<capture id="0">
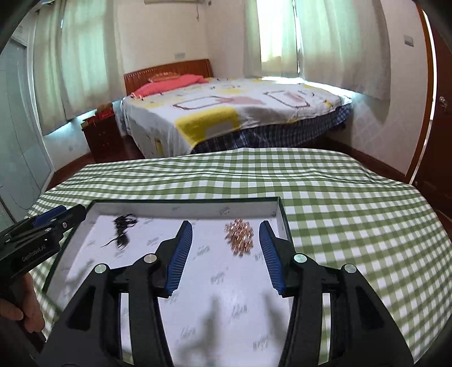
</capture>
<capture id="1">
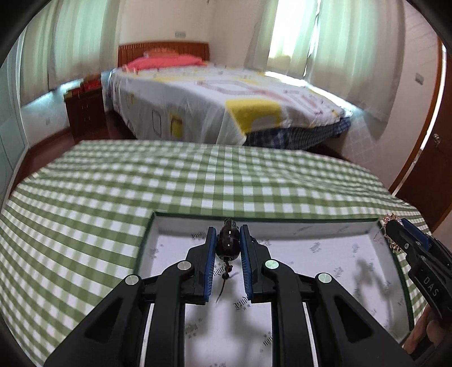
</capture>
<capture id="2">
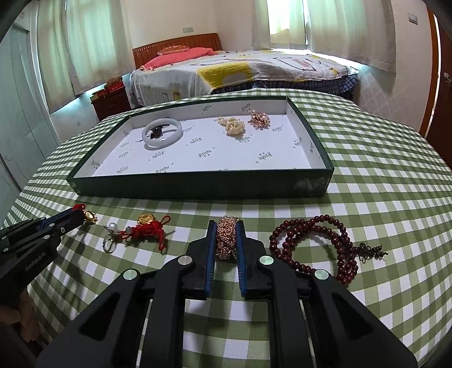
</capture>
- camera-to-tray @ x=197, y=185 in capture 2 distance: 0.16 m.
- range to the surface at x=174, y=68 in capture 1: 1.29 m.
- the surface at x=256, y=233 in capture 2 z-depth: 0.14 m.
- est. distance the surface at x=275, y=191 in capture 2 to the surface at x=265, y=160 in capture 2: 0.06 m.
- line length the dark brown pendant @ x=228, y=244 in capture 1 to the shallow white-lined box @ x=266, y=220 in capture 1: 0.09 m.
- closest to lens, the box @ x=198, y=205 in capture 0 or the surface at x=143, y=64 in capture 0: The box @ x=198, y=205 in capture 0.
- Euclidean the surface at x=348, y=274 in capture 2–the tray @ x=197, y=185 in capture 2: 0.15 m.
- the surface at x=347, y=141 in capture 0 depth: 1.29 m.
